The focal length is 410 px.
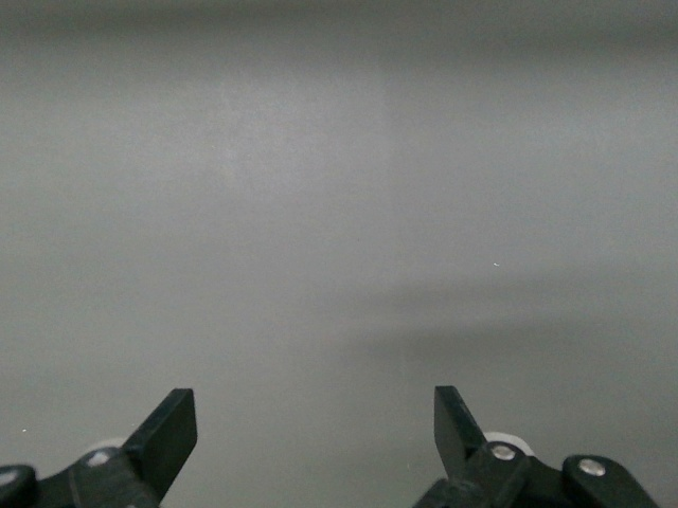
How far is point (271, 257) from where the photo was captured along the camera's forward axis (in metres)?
0.56

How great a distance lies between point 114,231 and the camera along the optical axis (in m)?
0.56

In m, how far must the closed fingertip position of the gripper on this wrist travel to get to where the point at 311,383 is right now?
0.44

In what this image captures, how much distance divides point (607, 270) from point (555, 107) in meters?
0.23

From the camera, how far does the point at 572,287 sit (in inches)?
22.48

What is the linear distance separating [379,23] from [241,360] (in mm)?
490

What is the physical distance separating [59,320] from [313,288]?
0.36m

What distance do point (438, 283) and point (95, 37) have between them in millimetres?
552

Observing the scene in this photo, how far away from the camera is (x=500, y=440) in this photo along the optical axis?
11.2 cm

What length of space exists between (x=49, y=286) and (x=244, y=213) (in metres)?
0.30

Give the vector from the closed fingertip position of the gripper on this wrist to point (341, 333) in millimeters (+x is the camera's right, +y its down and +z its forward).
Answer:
(9, 44, 416)

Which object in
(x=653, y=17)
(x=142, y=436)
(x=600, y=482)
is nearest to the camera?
(x=600, y=482)

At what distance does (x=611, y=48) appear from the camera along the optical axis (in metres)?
0.53

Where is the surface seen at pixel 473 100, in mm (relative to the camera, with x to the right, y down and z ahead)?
(171, -208, 534)

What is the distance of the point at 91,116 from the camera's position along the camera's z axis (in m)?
0.54

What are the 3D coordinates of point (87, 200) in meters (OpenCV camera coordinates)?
(-0.346, -0.079, 0.552)

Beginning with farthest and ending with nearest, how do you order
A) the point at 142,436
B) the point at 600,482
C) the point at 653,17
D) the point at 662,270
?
the point at 662,270 > the point at 653,17 > the point at 142,436 > the point at 600,482

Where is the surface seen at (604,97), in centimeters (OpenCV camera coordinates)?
(34.4, -21.1, 53.4)

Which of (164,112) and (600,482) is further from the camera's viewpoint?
(164,112)

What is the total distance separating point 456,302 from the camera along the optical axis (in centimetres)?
57.3

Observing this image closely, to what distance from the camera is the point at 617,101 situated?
53.5 centimetres

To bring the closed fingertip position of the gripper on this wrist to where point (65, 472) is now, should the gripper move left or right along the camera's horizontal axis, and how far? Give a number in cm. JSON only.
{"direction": "left", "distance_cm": 6.1}

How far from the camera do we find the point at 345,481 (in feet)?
2.01

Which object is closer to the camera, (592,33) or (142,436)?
(142,436)

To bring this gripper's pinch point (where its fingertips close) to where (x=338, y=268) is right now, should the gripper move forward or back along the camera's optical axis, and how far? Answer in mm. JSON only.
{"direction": "forward", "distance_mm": 402}

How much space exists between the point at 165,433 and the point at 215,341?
47.7 cm
